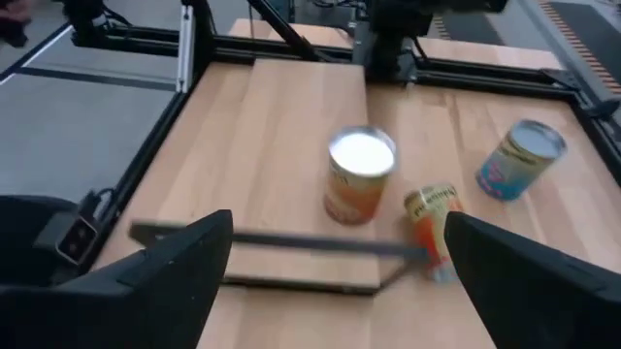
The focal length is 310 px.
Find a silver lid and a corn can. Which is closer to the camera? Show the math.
Silver lid: pixel (363, 149), depth ≈ 31.2 cm
Corn can: pixel (432, 202), depth ≈ 37.2 cm
Comparison: 31.2 < 37.2
Closer to the camera: silver lid
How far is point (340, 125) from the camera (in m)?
0.47
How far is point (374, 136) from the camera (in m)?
0.32
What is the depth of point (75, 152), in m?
1.57
